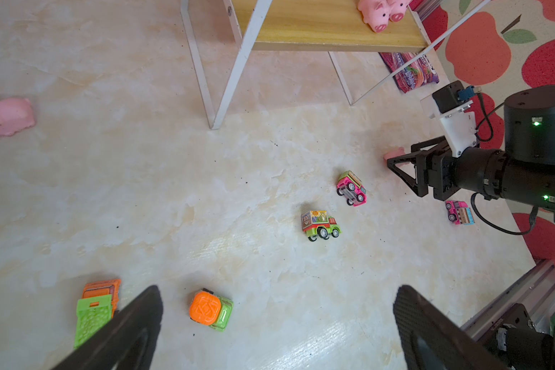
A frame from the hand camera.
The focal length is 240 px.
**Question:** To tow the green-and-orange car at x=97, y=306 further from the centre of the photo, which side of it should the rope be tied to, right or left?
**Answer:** Left.

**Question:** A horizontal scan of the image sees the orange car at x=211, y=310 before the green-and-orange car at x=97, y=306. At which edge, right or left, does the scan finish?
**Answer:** Left.

